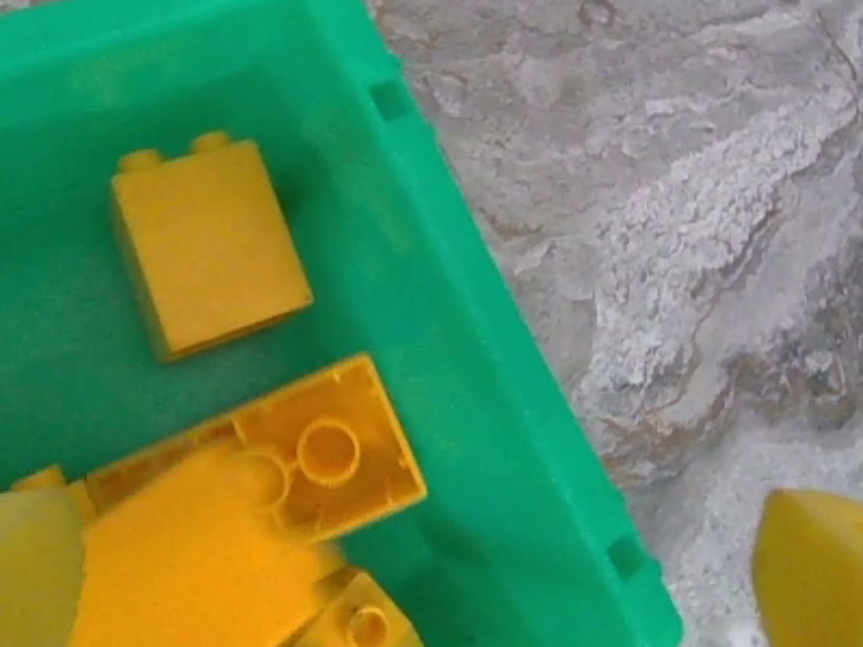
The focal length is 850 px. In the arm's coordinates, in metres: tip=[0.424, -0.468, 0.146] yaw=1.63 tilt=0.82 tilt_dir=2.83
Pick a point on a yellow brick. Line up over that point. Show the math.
Yellow brick: pixel (200, 219)
Where the gripper would land: (264, 516)
Gap right in the picture ~ -0.018 m
Gap up in the picture ~ 0.059 m
Picture right, in the arm's axes = (cos(yaw), sin(yaw)) = (cos(1.63), sin(1.63)) = (-0.059, 0.998)
Picture up, in the arm's axes = (-sin(yaw), cos(yaw)) = (-0.998, -0.059)
Move = gap right * picture right + gap up * picture up = -0.018 * (-0.059, 0.998) + 0.059 * (-0.998, -0.059) = (-0.058, -0.021) m
Goal = tip + move = (0.424, -0.468) + (-0.058, -0.021) = (0.366, -0.489) m
Distance to move = sqrt((-0.058)**2 + (-0.021)**2) = 0.062 m
Lined up already (within 0.02 m)? 0.062 >= 0.02, so no
